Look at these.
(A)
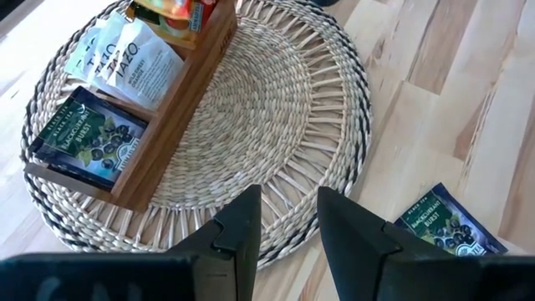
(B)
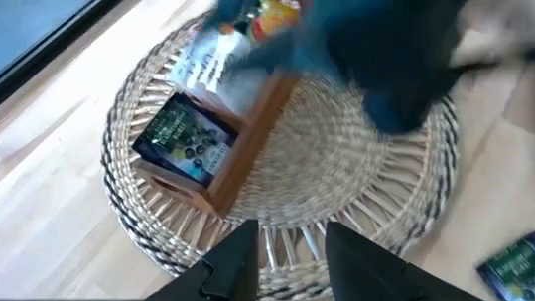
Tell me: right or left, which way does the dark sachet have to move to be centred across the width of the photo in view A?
right

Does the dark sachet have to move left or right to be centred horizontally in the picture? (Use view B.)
right

